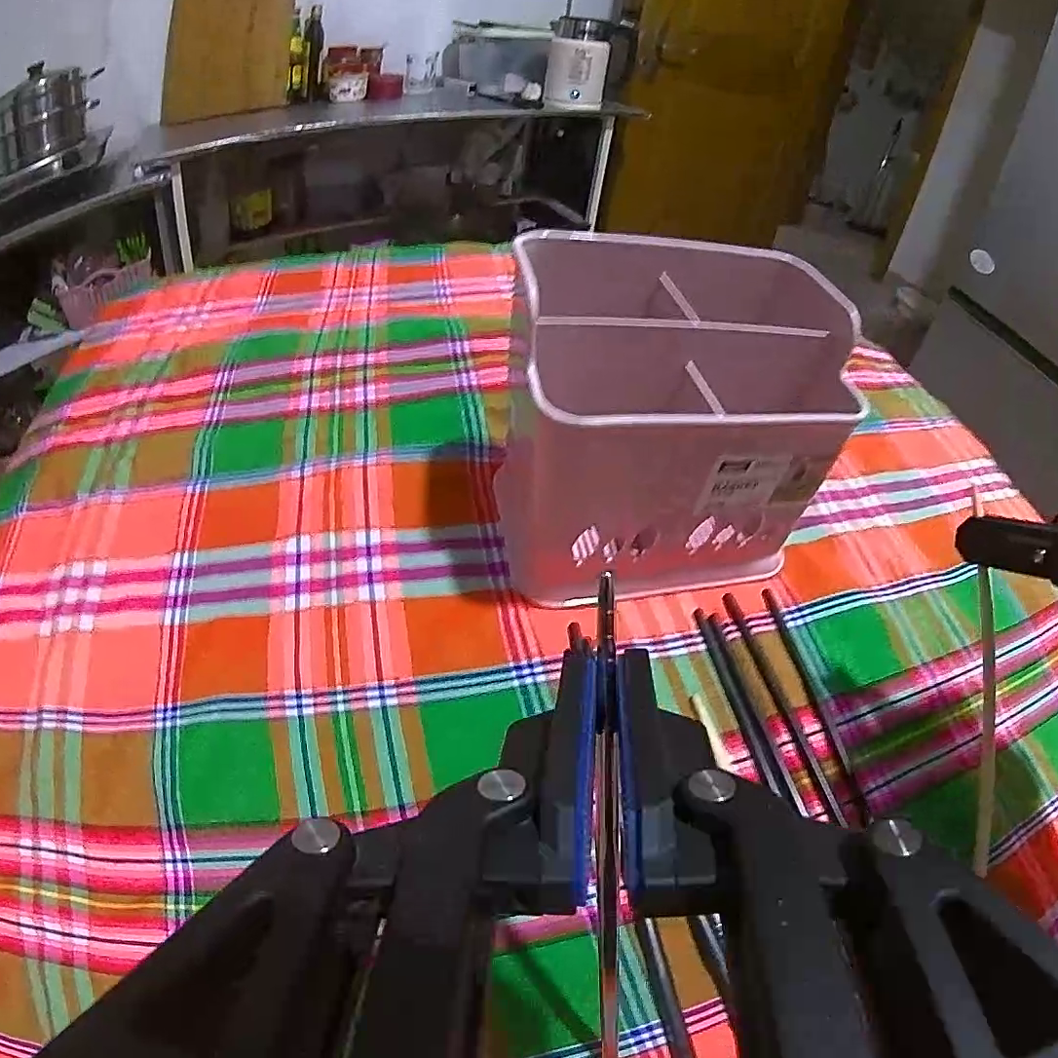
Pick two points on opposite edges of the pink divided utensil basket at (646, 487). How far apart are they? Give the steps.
True size ~ 17.0 cm
Edge pixels: (668, 590), (696, 242)
Apparent size = sqrt((696 - 668)**2 + (590 - 242)**2) = 349 px
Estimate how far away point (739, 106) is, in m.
1.510
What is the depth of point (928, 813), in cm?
22.8
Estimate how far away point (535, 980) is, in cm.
16.4
